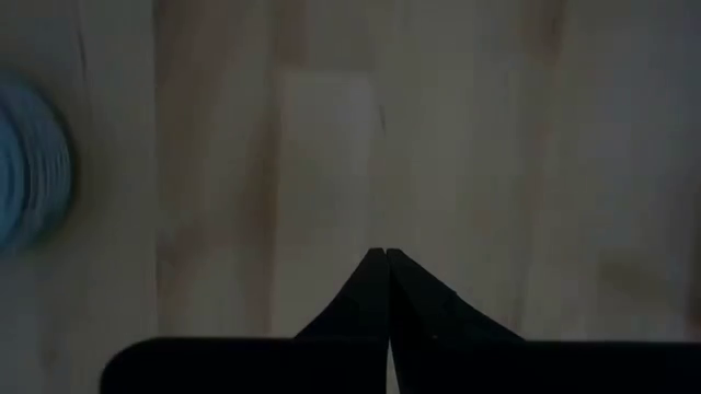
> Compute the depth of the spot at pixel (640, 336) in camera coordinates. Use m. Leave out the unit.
0.212
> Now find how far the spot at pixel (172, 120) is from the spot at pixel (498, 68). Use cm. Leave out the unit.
15.0
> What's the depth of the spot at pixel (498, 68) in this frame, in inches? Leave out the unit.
6.7
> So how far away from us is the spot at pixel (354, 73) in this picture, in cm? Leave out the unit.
15.8
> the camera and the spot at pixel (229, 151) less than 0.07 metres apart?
No.
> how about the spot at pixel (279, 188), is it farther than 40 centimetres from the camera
No.
